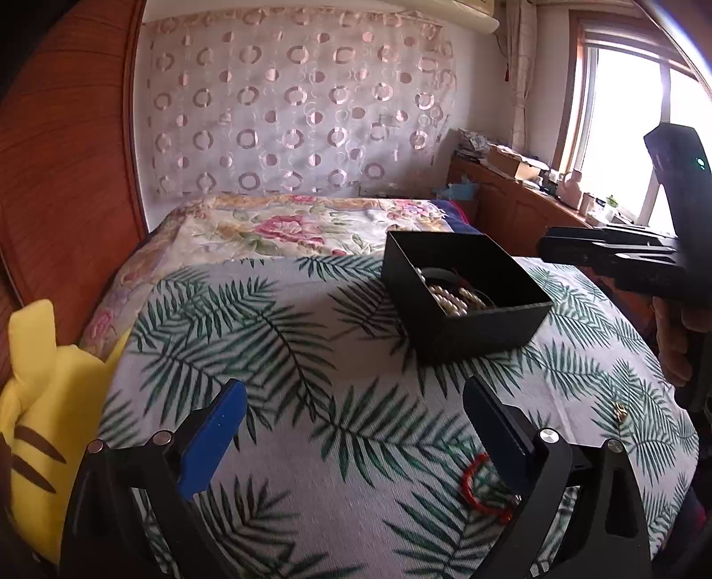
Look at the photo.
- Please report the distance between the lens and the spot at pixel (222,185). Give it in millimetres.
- The spot at pixel (222,185) sits about 1712mm away.
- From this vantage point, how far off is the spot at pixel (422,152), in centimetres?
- It's roughly 188.0cm from the lens.
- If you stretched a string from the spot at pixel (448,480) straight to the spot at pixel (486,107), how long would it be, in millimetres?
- The distance is about 2589mm.
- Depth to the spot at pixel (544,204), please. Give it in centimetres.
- Estimated at 122.6cm.
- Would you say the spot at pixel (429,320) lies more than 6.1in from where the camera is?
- yep
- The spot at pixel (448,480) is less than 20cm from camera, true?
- yep
